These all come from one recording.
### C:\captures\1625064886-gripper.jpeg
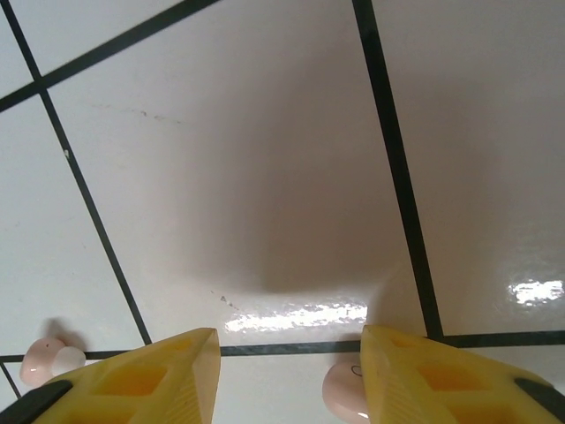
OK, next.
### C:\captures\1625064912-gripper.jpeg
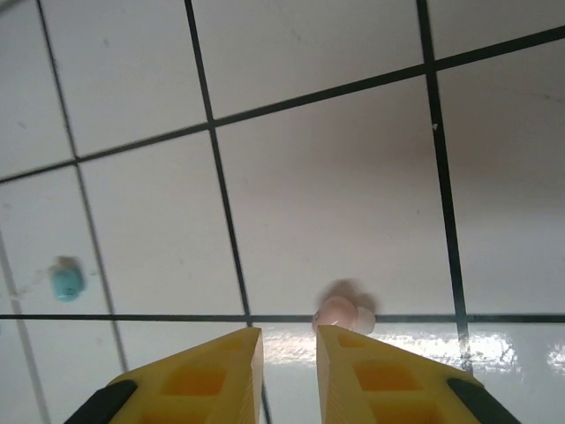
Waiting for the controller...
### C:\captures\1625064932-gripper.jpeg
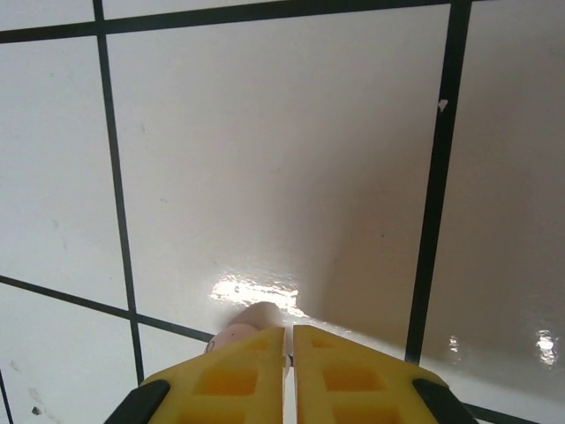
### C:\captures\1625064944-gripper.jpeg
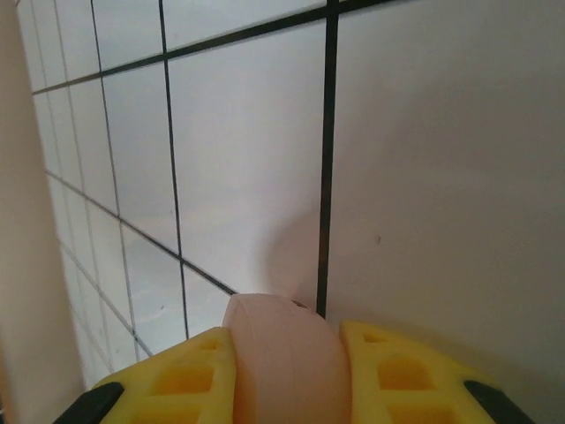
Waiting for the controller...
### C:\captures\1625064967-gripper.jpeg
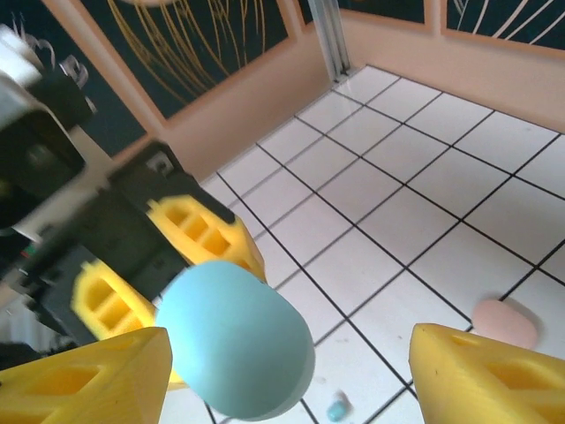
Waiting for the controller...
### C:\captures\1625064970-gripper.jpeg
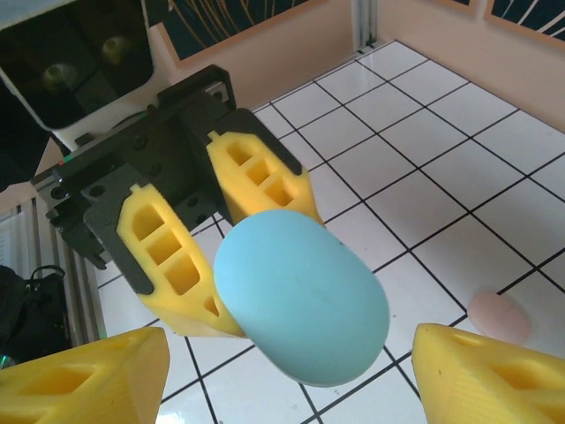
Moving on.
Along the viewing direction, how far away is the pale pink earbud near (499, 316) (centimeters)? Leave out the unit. 36.1
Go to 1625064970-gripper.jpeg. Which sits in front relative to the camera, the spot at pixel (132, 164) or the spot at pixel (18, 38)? spot at pixel (18, 38)
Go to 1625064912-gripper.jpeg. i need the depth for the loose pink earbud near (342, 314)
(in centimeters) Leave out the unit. 15.0
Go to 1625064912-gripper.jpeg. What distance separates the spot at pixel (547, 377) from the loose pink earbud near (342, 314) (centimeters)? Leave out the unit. 8.0
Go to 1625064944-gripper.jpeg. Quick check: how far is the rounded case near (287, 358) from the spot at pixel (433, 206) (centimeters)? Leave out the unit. 4.6
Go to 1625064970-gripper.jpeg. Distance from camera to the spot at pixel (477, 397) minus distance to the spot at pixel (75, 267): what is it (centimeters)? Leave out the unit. -47.9
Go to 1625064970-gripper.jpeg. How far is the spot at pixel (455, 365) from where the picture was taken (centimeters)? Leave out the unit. 7.1
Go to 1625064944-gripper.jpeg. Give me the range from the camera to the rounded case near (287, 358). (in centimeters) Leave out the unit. 7.4
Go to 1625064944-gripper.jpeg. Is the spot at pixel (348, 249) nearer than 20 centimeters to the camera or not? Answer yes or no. Yes
